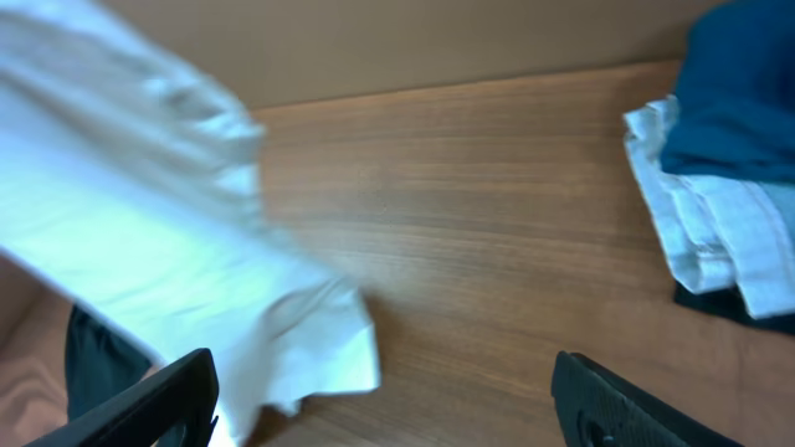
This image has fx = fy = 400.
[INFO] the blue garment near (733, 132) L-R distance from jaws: 9.5 in right.
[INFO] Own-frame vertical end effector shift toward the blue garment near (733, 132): Up.
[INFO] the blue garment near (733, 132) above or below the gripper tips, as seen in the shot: Above.
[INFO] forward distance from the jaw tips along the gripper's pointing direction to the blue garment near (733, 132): 8.5 in.
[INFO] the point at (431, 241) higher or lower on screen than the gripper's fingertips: Higher.
